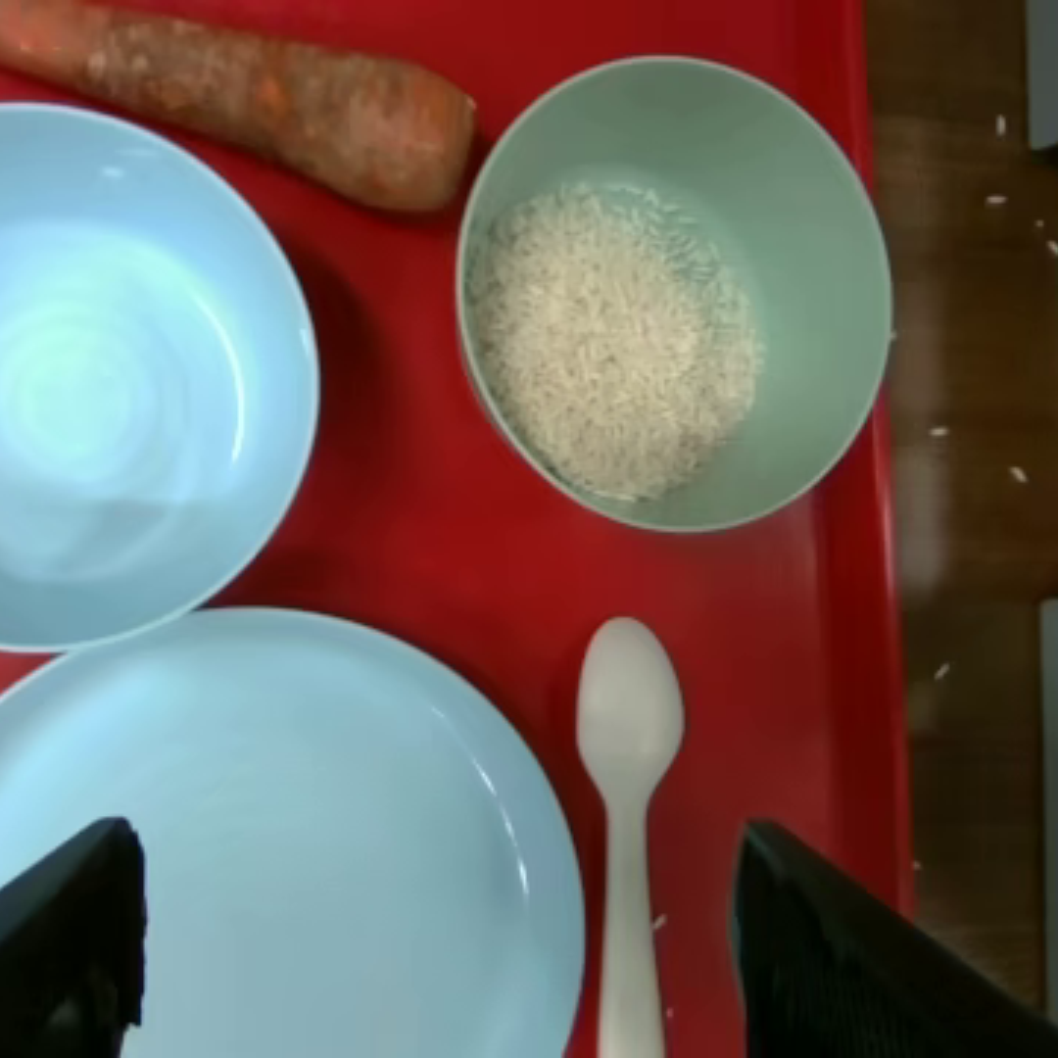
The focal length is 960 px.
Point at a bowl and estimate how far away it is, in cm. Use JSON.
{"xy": [27, 371], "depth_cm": 24.8}
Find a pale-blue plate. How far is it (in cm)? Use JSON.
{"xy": [321, 780], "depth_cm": 26.7}
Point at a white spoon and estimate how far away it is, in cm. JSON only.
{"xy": [630, 721], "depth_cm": 28.1}
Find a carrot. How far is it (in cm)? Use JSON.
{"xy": [342, 113], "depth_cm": 23.4}
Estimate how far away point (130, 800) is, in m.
0.256
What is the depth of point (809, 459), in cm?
25.3
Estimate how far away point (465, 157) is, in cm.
24.3
